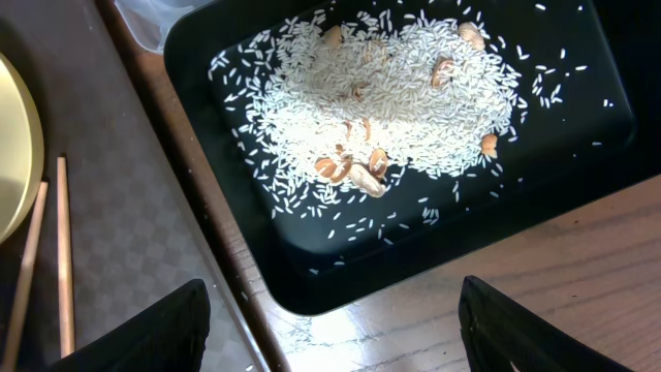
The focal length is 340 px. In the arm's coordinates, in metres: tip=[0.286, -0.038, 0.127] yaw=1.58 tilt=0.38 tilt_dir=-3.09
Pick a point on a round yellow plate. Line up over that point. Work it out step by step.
Round yellow plate: pixel (22, 137)
Going straight down, the gripper lands at: (331, 226)
Gap right in the picture ≈ -0.207 m
Gap up in the picture ≈ 0.060 m
Picture right, in the arm's axes = (cos(yaw), sin(yaw)) = (cos(1.58), sin(1.58)) = (-0.009, 1.000)
Picture up, in the arm's axes = (-sin(yaw), cos(yaw)) = (-1.000, -0.009)
Move = gap right * picture right + gap up * picture up = -0.207 * (-0.009, 1.000) + 0.060 * (-1.000, -0.009) = (-0.058, -0.208) m
Goal = tip + move = (0.286, -0.038) + (-0.058, -0.208) = (0.228, -0.246) m
Length of the move = sqrt((-0.058)^2 + (-0.208)^2) = 0.216 m
Already lined up (within 0.02 m)? 0.216 >= 0.02, so no
